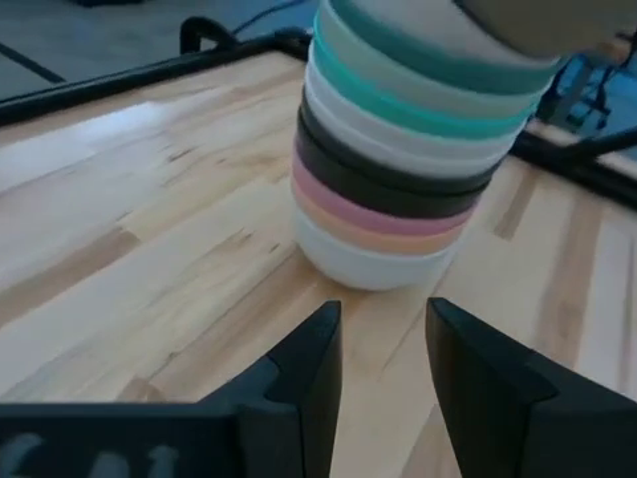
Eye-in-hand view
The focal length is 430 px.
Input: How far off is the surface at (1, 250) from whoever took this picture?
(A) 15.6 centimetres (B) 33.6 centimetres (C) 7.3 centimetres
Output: (B) 33.6 centimetres
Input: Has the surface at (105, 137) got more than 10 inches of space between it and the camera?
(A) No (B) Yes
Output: (B) Yes
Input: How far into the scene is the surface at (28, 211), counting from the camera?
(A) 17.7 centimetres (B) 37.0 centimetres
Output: (B) 37.0 centimetres
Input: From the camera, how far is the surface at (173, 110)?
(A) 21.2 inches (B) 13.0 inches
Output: (A) 21.2 inches
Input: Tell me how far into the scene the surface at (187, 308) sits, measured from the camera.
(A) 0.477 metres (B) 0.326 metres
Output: (B) 0.326 metres
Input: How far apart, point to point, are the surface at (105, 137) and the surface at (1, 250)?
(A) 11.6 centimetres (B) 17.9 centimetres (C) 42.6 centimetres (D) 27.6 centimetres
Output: (B) 17.9 centimetres
